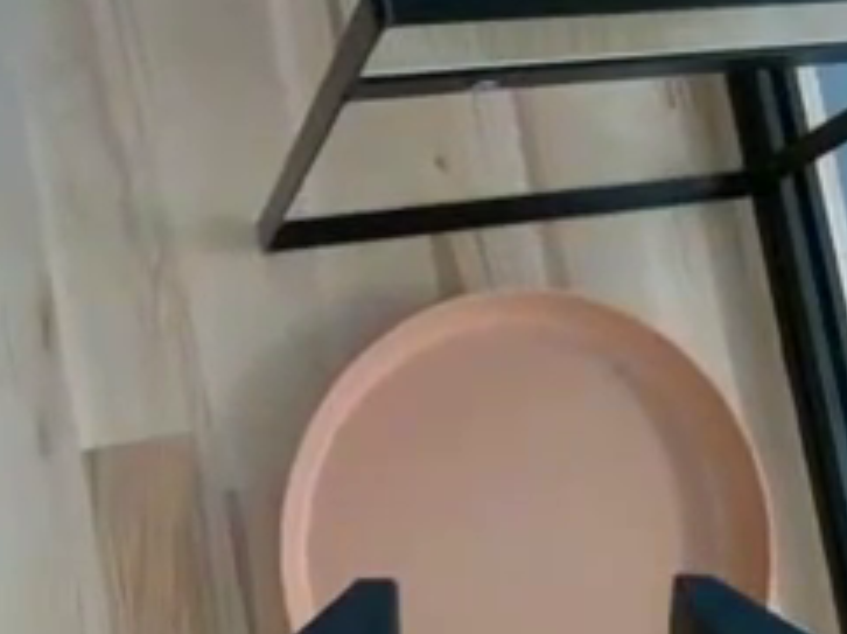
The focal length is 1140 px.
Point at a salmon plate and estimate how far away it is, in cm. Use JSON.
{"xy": [523, 551], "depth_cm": 42.0}
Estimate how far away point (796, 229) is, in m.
0.454
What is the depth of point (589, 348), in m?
0.435
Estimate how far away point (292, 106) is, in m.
0.411
